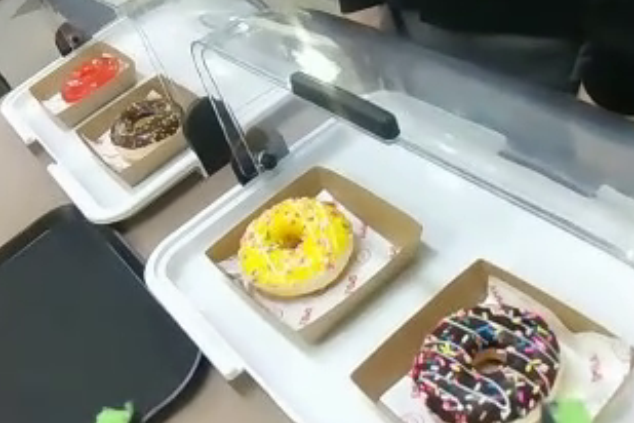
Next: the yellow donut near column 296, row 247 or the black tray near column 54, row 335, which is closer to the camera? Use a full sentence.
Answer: In the comparison between the yellow donut near column 296, row 247 and the black tray near column 54, row 335, the closer to the camera is the yellow donut.
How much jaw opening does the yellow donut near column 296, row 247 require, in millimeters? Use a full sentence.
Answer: The real-world width of the yellow donut near column 296, row 247 is close to 92 millimeters.
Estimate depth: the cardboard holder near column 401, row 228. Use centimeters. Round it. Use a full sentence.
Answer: The range from the camera to the cardboard holder near column 401, row 228 is 55 centimeters.
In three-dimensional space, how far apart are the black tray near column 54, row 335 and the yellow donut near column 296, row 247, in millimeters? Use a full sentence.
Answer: As the crow flies, the black tray near column 54, row 335 to the yellow donut near column 296, row 247 is 278 millimeters.
